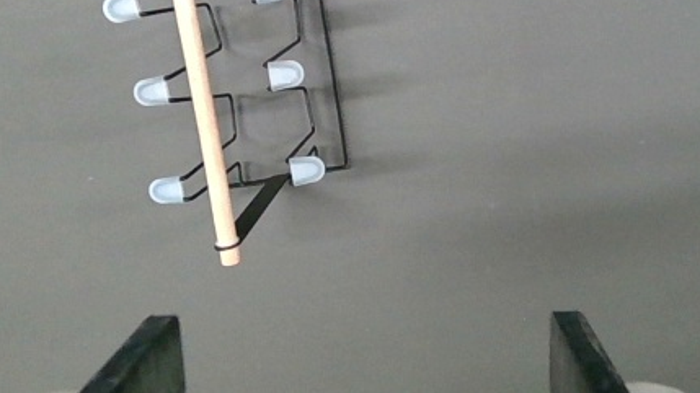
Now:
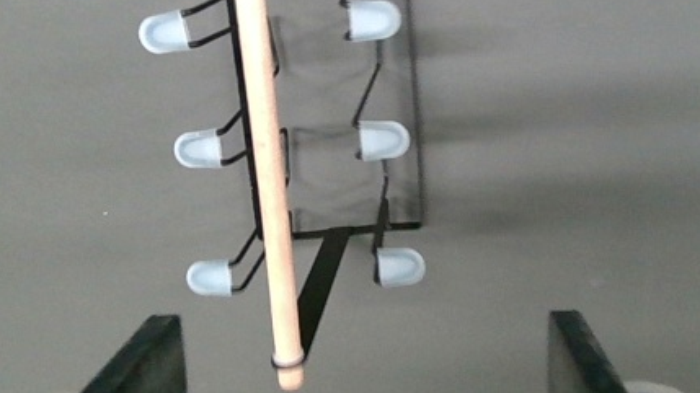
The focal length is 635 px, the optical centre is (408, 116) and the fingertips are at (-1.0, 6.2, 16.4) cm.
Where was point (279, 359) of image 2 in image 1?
[220, 244]
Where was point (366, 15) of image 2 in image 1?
out of view
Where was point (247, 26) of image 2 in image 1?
out of view
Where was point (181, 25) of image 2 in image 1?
[133, 0]
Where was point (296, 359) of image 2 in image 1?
[233, 243]
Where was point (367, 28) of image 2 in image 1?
out of view
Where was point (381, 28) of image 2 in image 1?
out of view
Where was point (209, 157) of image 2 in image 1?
[160, 97]
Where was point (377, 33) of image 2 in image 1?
out of view
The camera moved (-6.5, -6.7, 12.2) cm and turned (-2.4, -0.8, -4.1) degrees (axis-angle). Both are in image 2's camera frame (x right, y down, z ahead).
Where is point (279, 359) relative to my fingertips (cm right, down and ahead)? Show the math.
Match in image 1: (220, 244)
Lens distortion: small
Without the rotation = (220, 244) rotated by (2.4, 0.8, 4.1) degrees = (223, 203)
Parallax in y = 203 - 359 = -156 px
Pixels from centre = 203 - 116 = 87 px
Depth = (focal length * move down - pixels from centre * move ahead) / parallax = (635 * (-6.7) - 87 * 12.2) / (-156) = (-4254.5 - 1061.4) / (-156) = -5315.9 / (-156) = 34.1 cm
Right of the camera = (x - centre x) * depth / focal length = (279 - 408) * 34.1 / 635 = -6.9 cm
Down from the camera = (y - centre y) * depth / focal length = (359 - 116) * 34.1 / 635 = 13.0 cm
From the fingertips = (right, down, depth) - fingertips = (-6.9, 13.0, 34.1) - (-1.0, 6.2, 16.4) = (-5.9, 6.8, 17.7) cm
Between the fingers? no
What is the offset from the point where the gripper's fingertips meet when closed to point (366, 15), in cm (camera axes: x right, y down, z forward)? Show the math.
Match in image 1: out of view, so can't triangulate
Depth by eye ≈ 32.0 cm
Right of the camera = (x - centre x) * depth / focal length = (366 - 408) * 32.0 / 635 = -2.1 cm
Down from the camera = (y - centre y) * depth / focal length = (15 - 116) * 32.0 / 635 = -5.1 cm
From the fingertips = (right, down, depth) - fingertips = (-2.1, -5.1, 32.0) - (-1.0, 6.2, 16.4) = (-1.1, -11.3, 15.6) cm
Between the fingers? no
